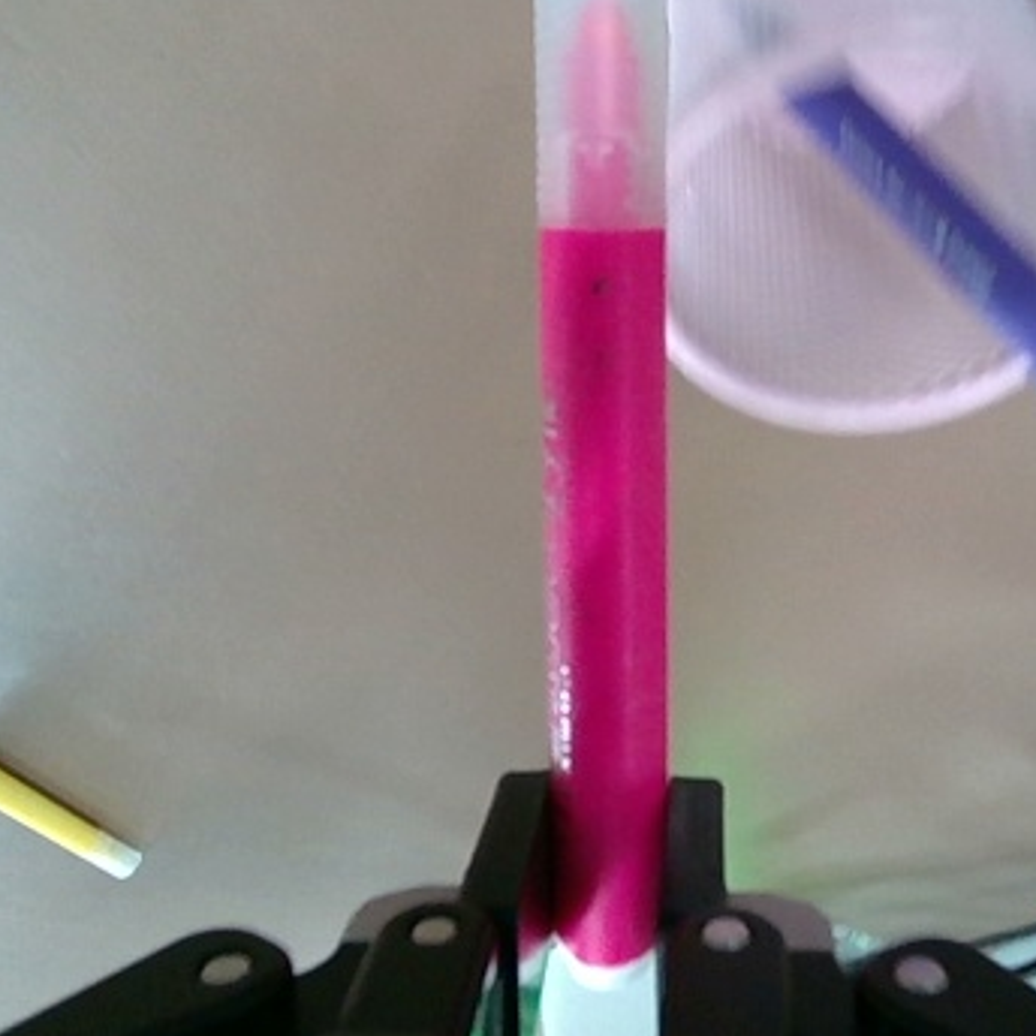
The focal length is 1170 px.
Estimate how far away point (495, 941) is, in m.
0.119
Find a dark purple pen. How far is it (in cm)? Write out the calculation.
Pixel: (941, 239)
Edge pixels: (934, 265), (990, 214)
Apparent span = sqrt((990 - 934)^2 + (265 - 214)^2) = 76 px
Physical span ≈ 1.2 cm
Depth = focal length * physical span / apparent span = 1170 * 1.2 / 76 = 18.5 cm
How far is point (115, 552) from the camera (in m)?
0.440
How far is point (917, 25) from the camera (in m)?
0.182
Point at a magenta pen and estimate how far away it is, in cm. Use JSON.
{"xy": [603, 507], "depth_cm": 13.5}
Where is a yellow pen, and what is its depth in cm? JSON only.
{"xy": [43, 814], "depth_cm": 59.4}
